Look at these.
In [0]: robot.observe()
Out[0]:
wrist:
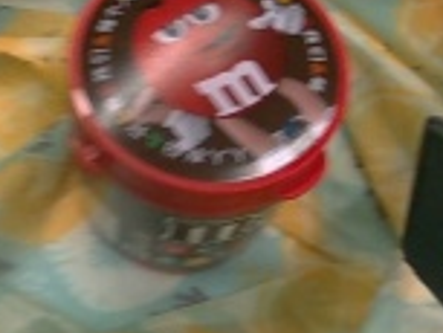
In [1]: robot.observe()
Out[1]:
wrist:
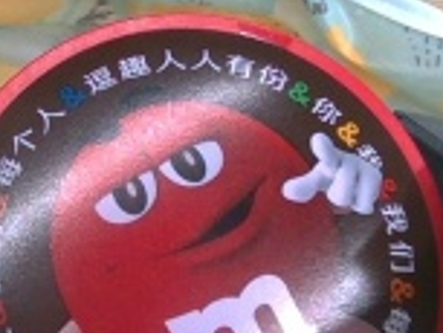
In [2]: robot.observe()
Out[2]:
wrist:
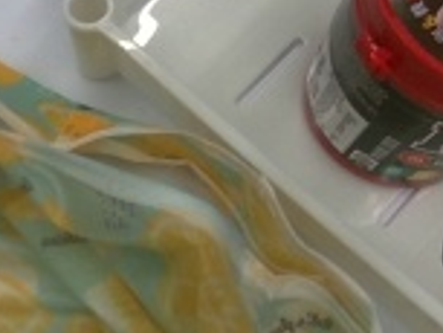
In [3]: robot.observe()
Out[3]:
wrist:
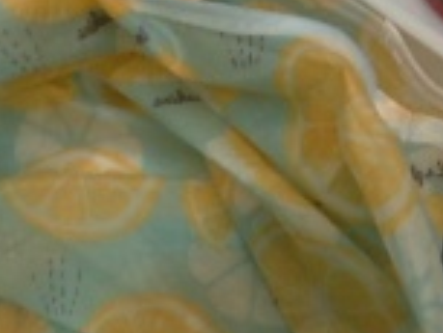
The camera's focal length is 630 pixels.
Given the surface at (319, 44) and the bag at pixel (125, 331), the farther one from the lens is the bag at pixel (125, 331).
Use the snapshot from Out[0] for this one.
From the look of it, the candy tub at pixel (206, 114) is 136 mm from the camera.
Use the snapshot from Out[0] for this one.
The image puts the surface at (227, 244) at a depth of 169 mm.
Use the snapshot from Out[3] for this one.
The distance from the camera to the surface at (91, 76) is 194 mm.
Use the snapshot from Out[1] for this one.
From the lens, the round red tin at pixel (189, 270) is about 84 mm away.
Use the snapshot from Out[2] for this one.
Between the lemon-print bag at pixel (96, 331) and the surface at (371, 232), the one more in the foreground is the lemon-print bag at pixel (96, 331).
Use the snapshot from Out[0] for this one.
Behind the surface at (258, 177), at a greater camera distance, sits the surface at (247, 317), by 55 mm.
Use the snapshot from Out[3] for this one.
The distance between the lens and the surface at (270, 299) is 182 mm.
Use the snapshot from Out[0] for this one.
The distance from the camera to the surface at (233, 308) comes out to 189 mm.
